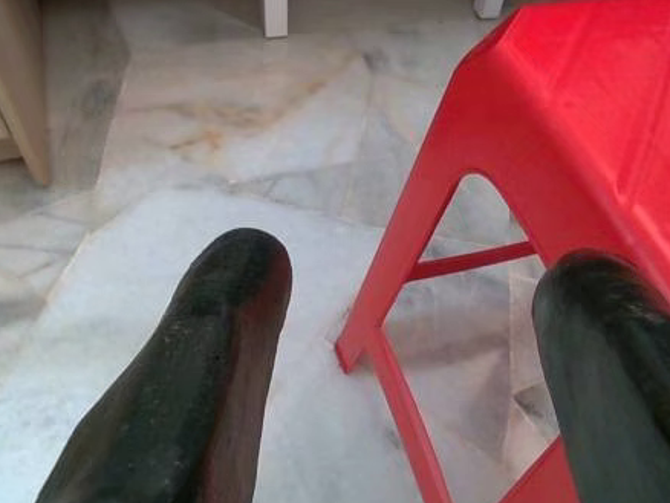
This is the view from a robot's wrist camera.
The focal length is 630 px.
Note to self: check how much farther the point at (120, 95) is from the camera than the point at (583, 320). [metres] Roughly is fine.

0.85 metres

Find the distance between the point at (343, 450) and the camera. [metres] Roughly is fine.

0.65 metres

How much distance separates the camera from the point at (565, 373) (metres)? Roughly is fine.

0.09 metres

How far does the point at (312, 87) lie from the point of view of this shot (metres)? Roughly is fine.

0.98 metres

